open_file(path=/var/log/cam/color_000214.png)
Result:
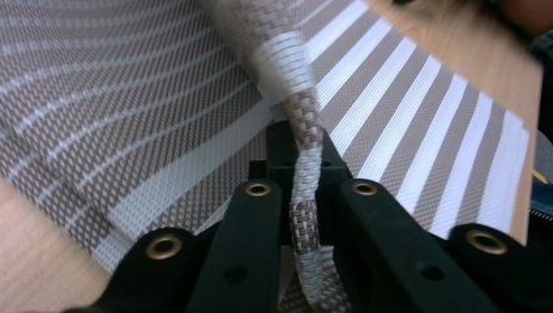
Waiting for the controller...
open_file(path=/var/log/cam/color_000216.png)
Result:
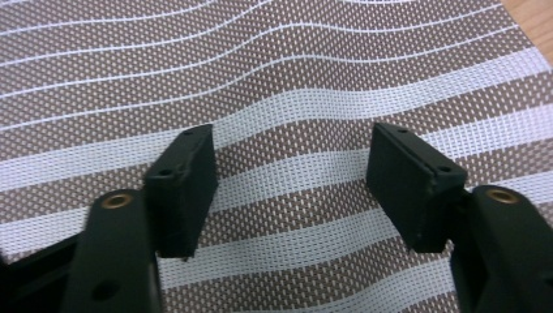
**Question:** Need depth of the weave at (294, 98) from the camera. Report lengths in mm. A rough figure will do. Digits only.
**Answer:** 118

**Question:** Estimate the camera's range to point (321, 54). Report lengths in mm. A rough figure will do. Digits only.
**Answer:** 124

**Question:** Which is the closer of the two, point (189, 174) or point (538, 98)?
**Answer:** point (189, 174)

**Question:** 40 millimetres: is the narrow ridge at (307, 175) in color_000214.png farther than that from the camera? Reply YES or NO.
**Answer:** YES

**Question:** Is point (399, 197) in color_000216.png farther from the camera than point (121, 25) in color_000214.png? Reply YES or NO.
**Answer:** NO

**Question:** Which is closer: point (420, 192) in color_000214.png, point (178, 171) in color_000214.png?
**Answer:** point (178, 171) in color_000214.png

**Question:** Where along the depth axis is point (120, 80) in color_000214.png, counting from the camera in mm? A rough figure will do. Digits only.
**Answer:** 116

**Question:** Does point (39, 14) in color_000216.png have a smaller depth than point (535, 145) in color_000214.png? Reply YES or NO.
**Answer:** YES

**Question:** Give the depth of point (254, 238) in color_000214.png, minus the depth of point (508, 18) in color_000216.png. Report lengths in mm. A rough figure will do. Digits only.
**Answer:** -67

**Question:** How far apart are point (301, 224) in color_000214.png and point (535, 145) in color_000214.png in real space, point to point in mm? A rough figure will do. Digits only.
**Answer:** 225

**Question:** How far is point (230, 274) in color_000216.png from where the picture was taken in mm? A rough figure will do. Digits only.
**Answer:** 102

